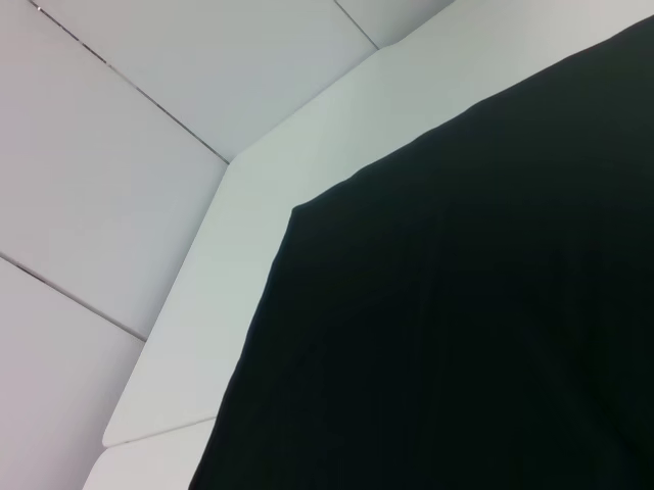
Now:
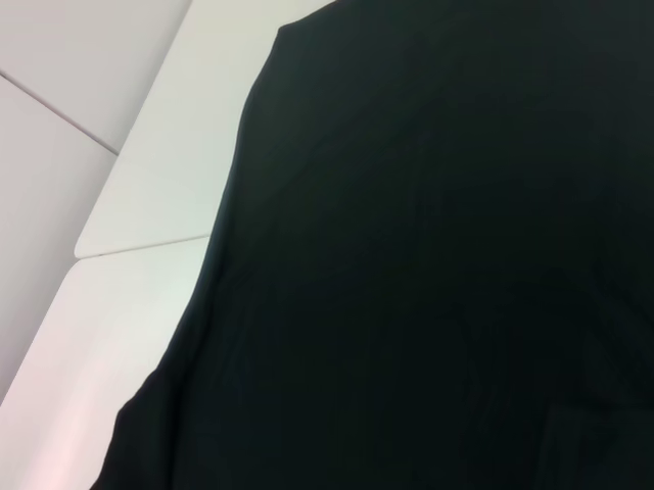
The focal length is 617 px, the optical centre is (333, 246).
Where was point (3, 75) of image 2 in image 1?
[40, 277]
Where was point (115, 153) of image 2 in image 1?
[143, 340]
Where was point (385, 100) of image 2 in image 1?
[382, 269]
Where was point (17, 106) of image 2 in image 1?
[52, 305]
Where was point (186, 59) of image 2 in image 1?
[207, 246]
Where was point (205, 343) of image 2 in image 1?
out of view
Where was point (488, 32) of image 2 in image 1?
[466, 202]
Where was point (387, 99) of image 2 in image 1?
[383, 268]
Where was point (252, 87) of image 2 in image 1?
[265, 266]
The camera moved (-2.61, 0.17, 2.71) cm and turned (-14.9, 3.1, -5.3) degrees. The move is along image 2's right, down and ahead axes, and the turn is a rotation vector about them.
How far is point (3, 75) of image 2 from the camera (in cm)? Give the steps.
In image 1: (40, 277)
Lens distortion: small
Corrected for the turn = (40, 277) rotated by (14.9, -3.1, 5.3) degrees = (-5, 83)
Shift in x = -5 - 3 = -8 px, too small to triangulate
Depth by eye ≈ 83.6 cm
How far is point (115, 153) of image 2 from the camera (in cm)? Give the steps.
In image 1: (143, 340)
Lens distortion: small
Corrected for the turn = (143, 340) rotated by (14.9, -3.1, 5.3) degrees = (106, 159)
Shift in x = 106 - 115 = -9 px, too small to triangulate
Depth by eye ≈ 94.8 cm
